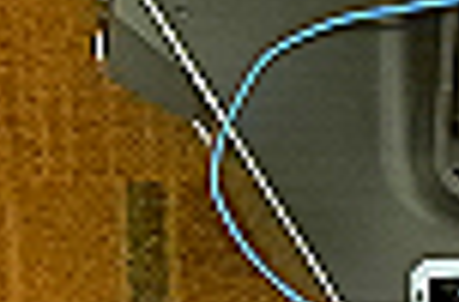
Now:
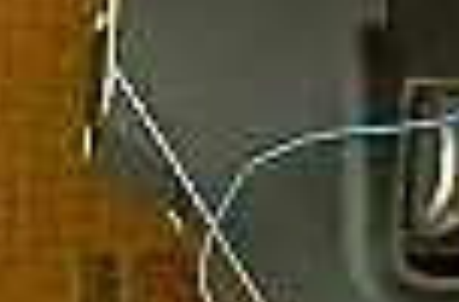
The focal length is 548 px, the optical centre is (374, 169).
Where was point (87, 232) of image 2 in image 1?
[133, 160]
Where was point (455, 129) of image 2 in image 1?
out of view
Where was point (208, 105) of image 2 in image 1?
out of view
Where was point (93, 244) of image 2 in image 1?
[139, 172]
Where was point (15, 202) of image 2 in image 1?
[59, 127]
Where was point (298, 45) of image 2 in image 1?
out of view
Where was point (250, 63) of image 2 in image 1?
out of view
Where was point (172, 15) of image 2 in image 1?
out of view
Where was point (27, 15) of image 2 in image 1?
out of view
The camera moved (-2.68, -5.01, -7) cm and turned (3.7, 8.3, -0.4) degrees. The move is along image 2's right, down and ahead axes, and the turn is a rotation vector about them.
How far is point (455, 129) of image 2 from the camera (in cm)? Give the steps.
In image 1: out of view, so can't triangulate
Depth by eye: about 41.1 cm
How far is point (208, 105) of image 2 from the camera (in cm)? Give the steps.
In image 1: out of view, so can't triangulate
Depth by eye: about 41.9 cm
